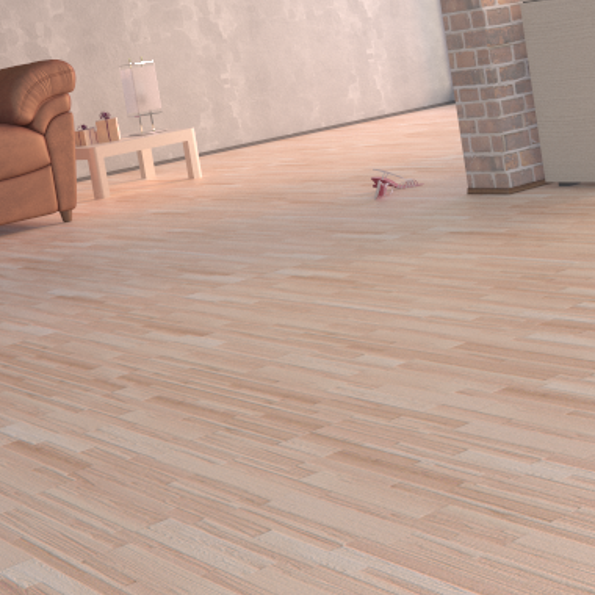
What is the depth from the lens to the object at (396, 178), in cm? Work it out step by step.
Opposite edges: (371, 177), (421, 183)
Physical span across the line of sight ≈ 18.6 cm
Span in pixels = √((421 − 371)² + (183 − 177)²) = 50 px
Focal length ≈ 1390 px
Depth = focal length × physical span / span in pixels = 1390 × 18.6 / 50 = 517.1 cm
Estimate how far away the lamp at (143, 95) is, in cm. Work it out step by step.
Opposite edges: (142, 60), (154, 132)
Physical span across the line of sight ≈ 35.2 cm
Span in pixels = √((154 − 142)² + (132 − 60)²) = 73 px
Depth = focal length × physical span / span in pixels = 1390 × 35.2 / 73 = 670.2 cm
